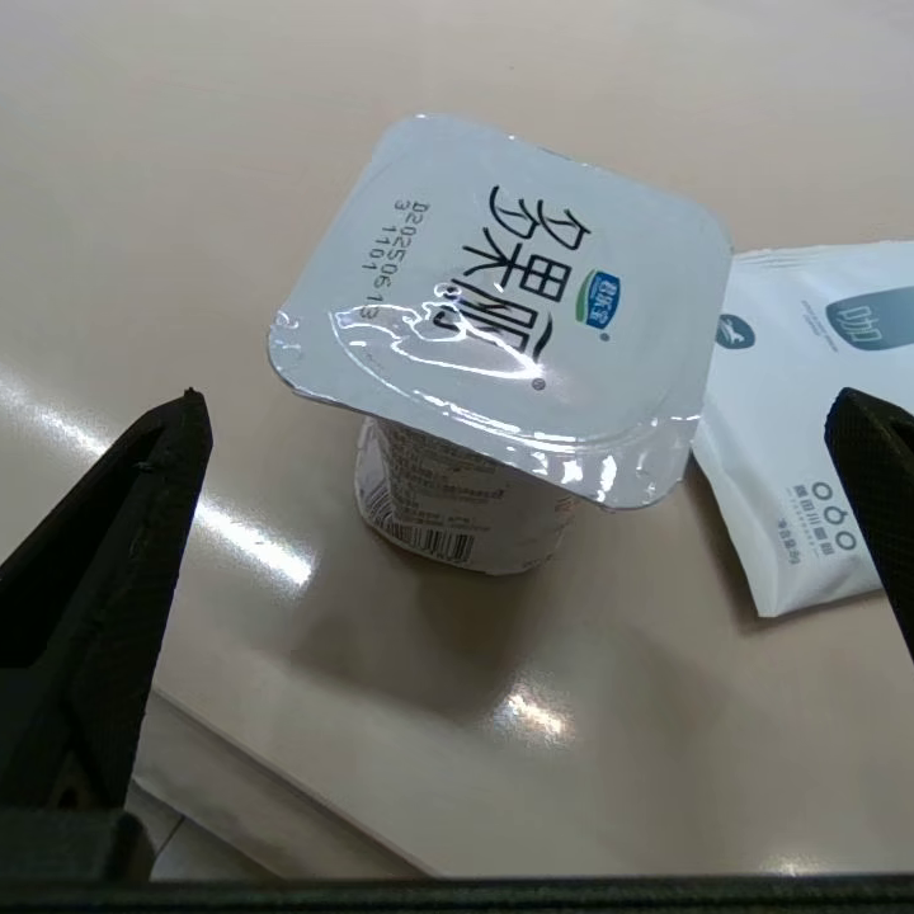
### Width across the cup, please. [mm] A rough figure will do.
62

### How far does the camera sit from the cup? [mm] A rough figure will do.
120

